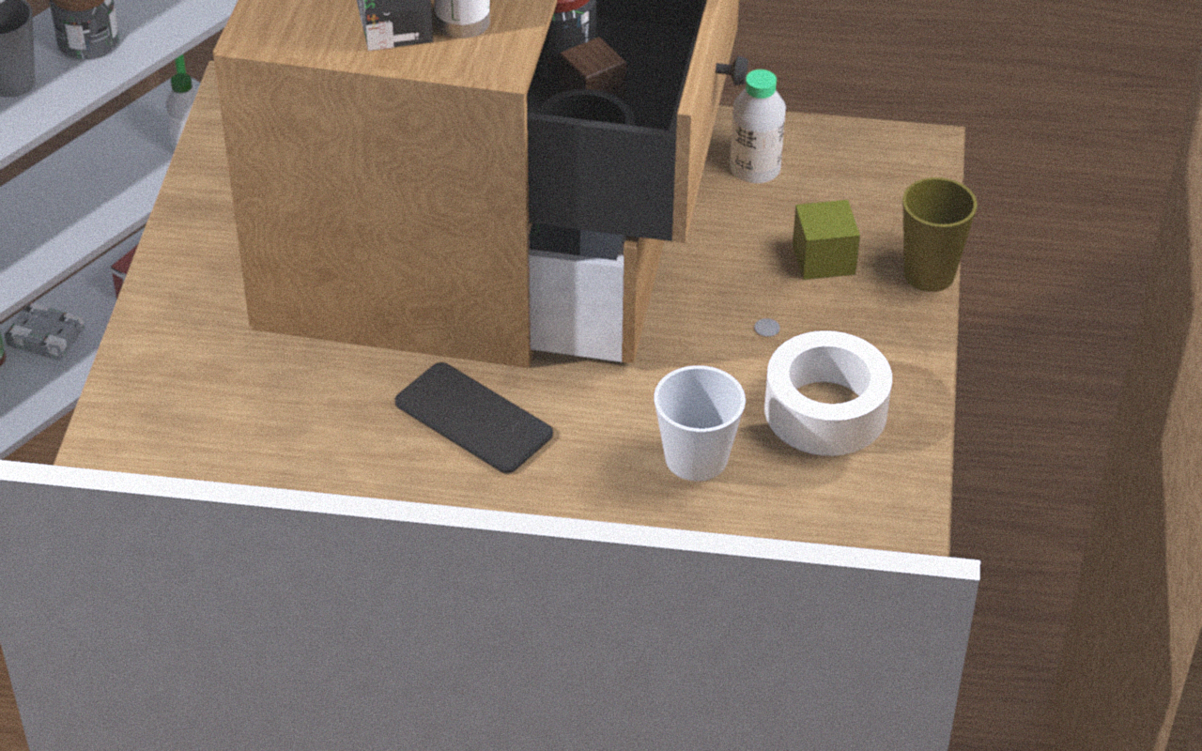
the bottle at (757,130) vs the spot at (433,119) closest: spot at (433,119)
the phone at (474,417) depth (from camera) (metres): 2.3
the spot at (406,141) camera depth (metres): 2.1
